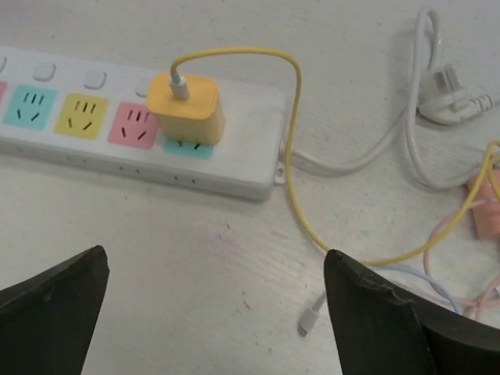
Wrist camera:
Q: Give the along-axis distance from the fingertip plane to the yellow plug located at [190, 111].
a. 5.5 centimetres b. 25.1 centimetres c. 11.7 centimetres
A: c.
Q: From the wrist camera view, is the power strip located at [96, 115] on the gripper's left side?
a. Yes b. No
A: a.
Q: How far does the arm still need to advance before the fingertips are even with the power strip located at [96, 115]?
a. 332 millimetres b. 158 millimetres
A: b.
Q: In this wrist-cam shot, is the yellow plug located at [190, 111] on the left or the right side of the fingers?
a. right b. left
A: b.
